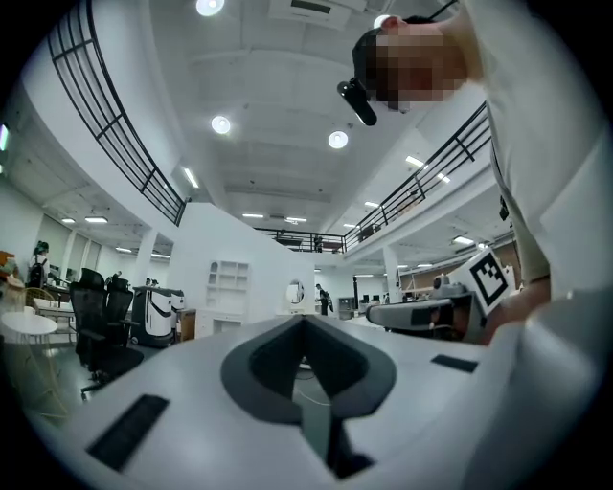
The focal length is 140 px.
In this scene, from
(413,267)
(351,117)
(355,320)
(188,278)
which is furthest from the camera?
(413,267)

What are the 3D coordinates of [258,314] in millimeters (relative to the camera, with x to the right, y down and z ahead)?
(-1011, 1557, 2958)

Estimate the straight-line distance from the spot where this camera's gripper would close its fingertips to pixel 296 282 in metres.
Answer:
3.501

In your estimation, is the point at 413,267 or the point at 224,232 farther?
the point at 413,267

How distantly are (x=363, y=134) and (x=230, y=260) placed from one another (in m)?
5.262

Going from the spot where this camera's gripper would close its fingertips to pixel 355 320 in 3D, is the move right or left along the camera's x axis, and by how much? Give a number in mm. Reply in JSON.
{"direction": "right", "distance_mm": 803}

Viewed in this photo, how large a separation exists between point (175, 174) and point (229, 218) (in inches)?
131.85

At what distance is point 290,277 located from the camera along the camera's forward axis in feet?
11.178

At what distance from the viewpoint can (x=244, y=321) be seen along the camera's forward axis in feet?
8.320

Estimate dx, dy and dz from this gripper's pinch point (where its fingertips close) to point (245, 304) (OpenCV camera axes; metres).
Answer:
(-1.282, 1.274, 2.813)

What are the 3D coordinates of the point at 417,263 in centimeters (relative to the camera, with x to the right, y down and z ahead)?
(515.5, 86.3, 554.9)

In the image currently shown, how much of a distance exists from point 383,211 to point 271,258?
10.504 feet

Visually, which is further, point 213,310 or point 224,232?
point 224,232

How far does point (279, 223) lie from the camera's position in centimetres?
816.4

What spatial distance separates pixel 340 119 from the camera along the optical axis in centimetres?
328.6

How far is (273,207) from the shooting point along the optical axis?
23.566 ft

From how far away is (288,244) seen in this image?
5.503m

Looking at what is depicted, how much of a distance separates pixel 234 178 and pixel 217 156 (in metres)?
1.218

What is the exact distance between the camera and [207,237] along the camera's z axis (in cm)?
320.8

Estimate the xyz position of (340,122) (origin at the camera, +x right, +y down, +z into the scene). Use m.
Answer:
(1.076, -3.561, 3.407)

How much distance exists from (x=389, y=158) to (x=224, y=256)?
524.2cm

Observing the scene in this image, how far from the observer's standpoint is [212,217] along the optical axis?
11.224 ft

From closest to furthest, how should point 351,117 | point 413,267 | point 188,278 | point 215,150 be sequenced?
1. point 188,278
2. point 351,117
3. point 215,150
4. point 413,267

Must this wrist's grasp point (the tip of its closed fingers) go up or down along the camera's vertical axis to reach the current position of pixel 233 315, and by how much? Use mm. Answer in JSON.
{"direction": "down", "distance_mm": 1303}

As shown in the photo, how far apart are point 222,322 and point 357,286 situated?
6.456 meters

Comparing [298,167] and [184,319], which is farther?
[298,167]

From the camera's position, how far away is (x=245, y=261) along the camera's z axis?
10.659ft
